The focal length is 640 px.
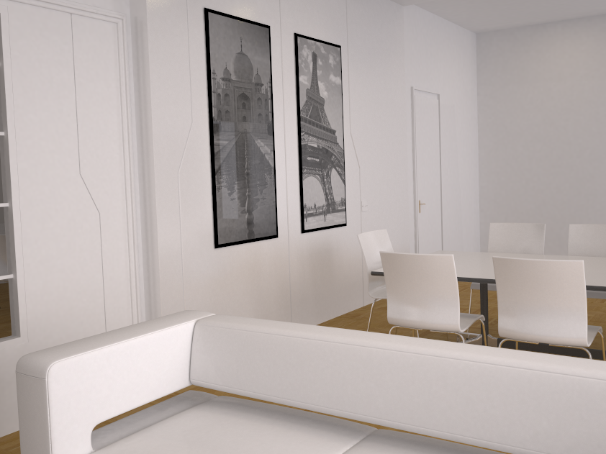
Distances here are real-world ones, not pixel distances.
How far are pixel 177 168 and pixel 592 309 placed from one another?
423 cm

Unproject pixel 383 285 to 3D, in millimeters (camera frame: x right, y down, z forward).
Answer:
(652, 474, 5132)

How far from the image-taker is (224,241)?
487 cm

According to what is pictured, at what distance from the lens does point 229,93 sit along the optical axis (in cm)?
488

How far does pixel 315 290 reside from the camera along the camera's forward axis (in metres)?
5.95

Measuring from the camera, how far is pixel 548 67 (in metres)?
9.29

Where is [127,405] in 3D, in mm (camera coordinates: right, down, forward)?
(-625, 634, 2299)

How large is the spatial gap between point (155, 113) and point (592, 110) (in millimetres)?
7028

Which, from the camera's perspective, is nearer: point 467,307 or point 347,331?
point 347,331

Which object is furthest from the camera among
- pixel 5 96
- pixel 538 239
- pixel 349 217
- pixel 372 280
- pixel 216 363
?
pixel 349 217

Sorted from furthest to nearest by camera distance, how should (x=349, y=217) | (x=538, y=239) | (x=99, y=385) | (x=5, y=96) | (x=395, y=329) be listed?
(x=349, y=217)
(x=395, y=329)
(x=538, y=239)
(x=5, y=96)
(x=99, y=385)

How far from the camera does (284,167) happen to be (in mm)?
5516

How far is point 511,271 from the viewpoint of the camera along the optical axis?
136 inches

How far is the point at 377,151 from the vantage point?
22.7ft

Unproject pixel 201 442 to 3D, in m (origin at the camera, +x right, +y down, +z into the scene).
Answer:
(-0.34, 0.73, 2.19)

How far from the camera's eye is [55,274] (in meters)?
3.90

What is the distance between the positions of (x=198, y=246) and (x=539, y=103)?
6704 mm

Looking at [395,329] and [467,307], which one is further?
[467,307]

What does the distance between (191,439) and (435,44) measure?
7452 millimetres

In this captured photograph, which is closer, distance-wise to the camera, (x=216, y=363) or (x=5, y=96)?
(x=216, y=363)

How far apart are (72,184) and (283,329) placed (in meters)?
2.23

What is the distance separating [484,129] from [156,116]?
6.85 meters

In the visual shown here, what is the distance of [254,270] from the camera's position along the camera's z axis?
5.21 meters
